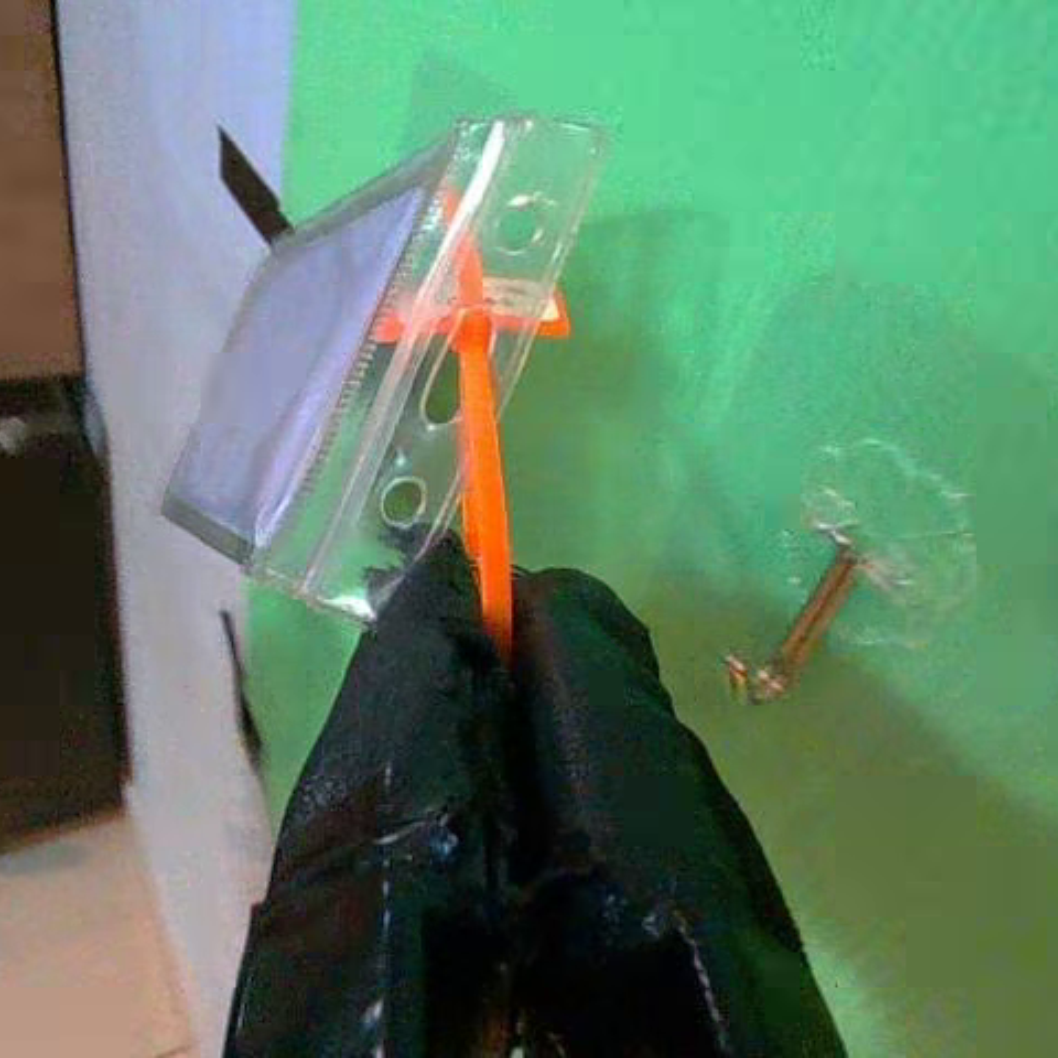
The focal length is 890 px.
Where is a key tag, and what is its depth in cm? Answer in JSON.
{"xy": [320, 468], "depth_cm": 11.8}
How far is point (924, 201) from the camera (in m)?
0.101
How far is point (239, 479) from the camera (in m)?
0.140
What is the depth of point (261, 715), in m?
0.399
